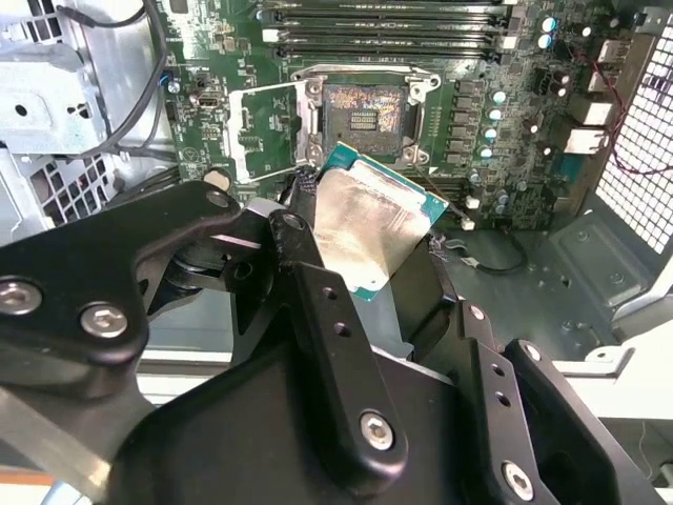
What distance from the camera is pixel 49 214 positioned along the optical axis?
0.27m

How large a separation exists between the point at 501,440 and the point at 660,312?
8.01 inches

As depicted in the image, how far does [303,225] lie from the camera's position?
0.374ft

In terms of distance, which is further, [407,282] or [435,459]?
[407,282]

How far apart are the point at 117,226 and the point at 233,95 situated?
19.2 centimetres

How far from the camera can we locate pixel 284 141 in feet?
1.02

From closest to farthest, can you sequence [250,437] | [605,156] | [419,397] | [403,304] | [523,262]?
[250,437] → [419,397] → [403,304] → [605,156] → [523,262]

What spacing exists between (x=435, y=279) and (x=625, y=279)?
173 millimetres

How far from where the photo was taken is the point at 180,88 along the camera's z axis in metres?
0.29

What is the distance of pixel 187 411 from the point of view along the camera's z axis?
5.9 centimetres

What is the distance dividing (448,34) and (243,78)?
5.48 inches

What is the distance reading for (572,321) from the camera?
261 millimetres

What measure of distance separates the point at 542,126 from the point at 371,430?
30.3cm

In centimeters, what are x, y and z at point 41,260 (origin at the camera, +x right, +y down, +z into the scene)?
(-4.5, 0.2, 6.4)

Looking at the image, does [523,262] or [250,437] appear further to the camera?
[523,262]

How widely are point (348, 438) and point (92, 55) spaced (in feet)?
1.10

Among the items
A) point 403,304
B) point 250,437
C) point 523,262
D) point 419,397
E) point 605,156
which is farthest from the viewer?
point 523,262

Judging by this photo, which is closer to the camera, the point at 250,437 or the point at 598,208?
the point at 250,437

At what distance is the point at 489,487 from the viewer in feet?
0.21

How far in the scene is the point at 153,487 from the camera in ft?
0.16

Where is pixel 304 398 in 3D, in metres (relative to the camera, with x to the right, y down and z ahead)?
(-0.005, 0.025, 0.070)

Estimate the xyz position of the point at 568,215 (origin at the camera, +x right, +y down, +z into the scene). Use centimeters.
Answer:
(17.8, -2.7, 31.5)

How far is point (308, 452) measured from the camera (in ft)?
0.20
